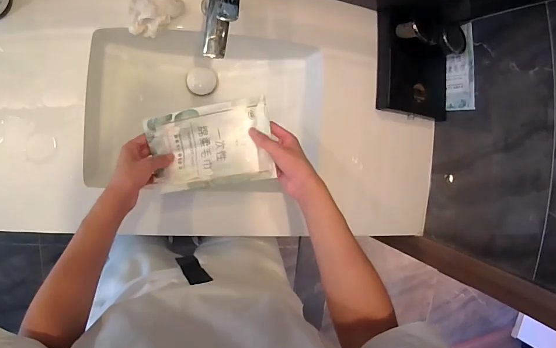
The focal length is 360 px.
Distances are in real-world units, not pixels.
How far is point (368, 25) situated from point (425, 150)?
1.096 ft

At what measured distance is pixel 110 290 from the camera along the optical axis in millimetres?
553

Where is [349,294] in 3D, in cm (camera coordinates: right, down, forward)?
(10.0, 16.2, 46.6)

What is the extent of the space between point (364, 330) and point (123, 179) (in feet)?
1.324

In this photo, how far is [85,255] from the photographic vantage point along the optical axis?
16.86 inches

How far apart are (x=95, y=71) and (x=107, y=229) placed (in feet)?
1.133

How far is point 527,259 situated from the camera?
54.8cm

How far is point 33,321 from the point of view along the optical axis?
0.343 m

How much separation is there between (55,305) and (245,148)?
380 mm

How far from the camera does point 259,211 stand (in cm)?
71.4

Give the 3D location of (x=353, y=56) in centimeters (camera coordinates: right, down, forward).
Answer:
(17.2, -26.3, 76.3)

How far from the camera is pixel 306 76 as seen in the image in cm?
79.6

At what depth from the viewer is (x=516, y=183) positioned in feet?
1.979

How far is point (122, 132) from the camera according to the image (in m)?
0.714

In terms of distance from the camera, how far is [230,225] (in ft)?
2.303

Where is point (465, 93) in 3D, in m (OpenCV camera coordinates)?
(0.440, -0.196, 0.743)
